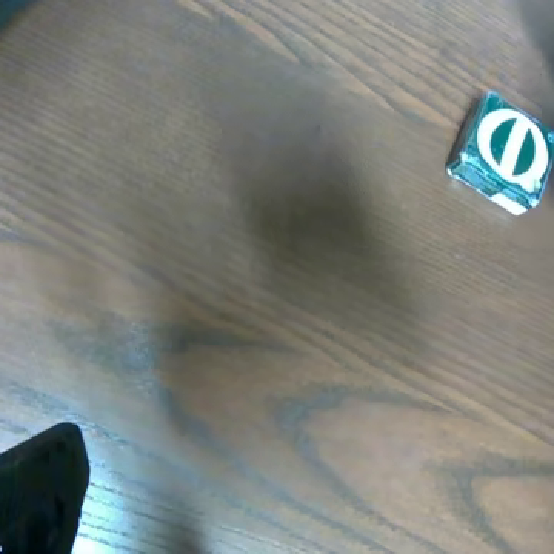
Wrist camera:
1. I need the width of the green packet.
0.066 m
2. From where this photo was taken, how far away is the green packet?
0.334 m
